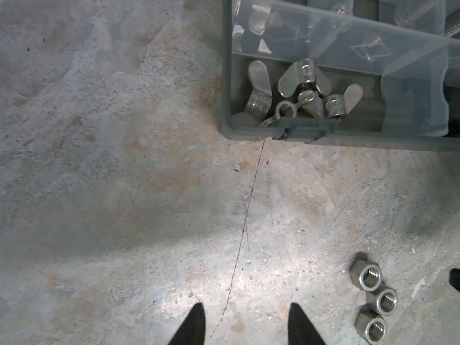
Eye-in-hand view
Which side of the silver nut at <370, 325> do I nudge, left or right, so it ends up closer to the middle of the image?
Right

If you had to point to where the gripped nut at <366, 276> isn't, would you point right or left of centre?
Left

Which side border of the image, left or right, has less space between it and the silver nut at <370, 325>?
Right

